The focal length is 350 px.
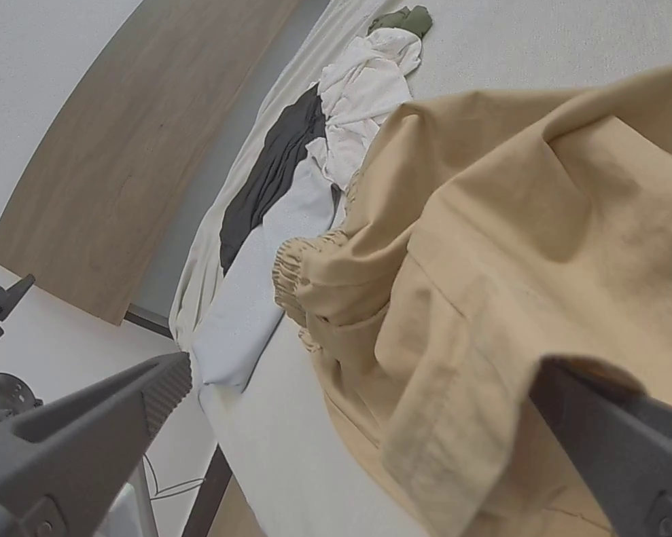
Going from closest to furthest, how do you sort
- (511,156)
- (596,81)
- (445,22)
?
(511,156) → (596,81) → (445,22)

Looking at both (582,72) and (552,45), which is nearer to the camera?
(582,72)

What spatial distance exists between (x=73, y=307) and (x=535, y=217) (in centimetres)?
105.5

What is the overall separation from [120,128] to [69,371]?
2.188ft

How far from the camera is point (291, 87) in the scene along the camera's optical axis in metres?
0.767

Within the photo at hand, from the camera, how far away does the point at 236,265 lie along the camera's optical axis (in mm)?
501

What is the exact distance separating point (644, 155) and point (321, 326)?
17.9cm

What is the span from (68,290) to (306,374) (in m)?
0.783

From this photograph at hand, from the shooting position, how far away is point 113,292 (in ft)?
2.715

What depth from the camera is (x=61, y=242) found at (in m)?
0.755

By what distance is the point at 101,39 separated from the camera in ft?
2.428

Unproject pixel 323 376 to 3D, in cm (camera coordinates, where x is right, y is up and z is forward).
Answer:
(-1.0, -8.3, 27.4)

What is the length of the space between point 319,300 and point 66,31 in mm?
1097

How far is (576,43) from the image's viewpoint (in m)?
0.189

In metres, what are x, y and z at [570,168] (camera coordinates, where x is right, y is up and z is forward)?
(0.092, 0.035, 0.117)

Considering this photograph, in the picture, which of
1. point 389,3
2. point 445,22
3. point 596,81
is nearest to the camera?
point 596,81

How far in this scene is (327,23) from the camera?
0.792m

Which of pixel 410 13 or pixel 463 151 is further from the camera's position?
pixel 410 13

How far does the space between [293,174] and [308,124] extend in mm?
76

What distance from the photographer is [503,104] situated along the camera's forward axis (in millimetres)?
161

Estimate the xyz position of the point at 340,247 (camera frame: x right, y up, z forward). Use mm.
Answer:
(2, 10, 175)

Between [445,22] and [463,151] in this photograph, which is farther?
[445,22]

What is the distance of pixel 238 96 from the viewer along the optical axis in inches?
35.81
